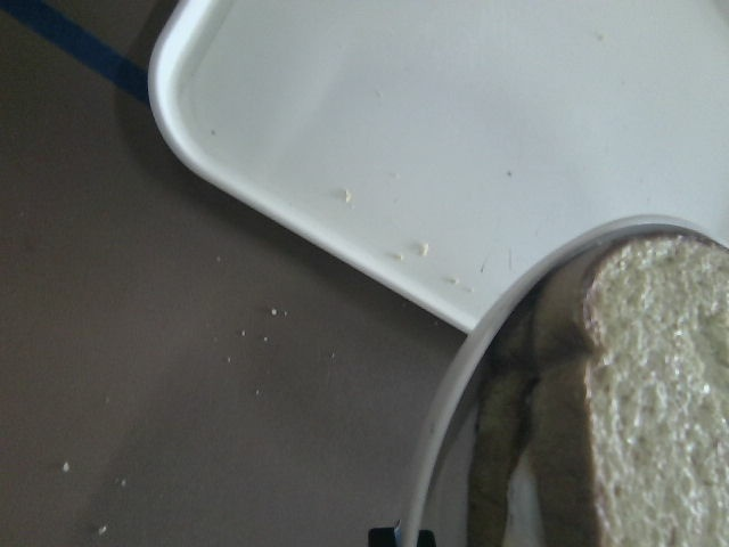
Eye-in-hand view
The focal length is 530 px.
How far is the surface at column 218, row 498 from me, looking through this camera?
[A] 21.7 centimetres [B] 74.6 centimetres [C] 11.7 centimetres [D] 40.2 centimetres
A
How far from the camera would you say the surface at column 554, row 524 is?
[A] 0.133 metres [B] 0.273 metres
A
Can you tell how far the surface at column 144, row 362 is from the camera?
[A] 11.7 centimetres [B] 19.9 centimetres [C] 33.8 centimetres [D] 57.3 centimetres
B
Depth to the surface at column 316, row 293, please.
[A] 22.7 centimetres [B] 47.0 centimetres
A
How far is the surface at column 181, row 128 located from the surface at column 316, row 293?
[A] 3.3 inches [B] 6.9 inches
A
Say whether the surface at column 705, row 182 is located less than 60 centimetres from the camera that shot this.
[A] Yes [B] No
A
